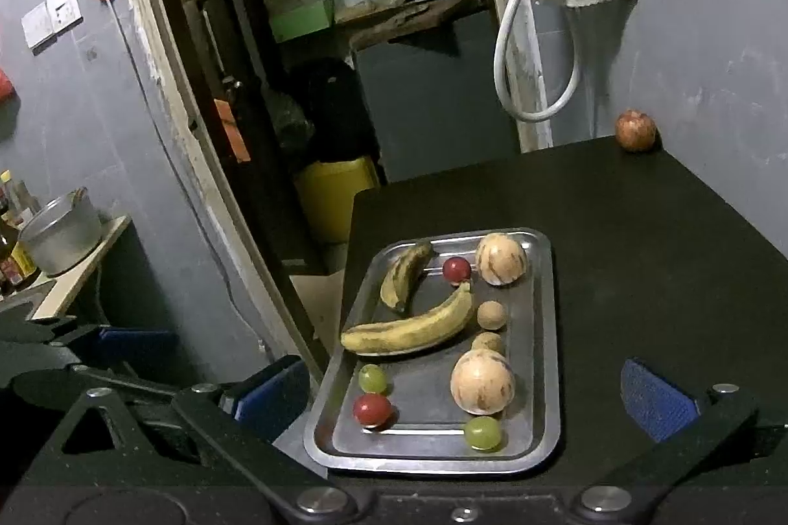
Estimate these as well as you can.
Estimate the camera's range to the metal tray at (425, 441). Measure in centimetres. 35.9
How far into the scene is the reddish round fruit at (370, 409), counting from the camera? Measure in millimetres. 367
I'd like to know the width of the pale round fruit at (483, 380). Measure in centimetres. 4.8
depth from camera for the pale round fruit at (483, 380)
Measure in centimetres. 34.8
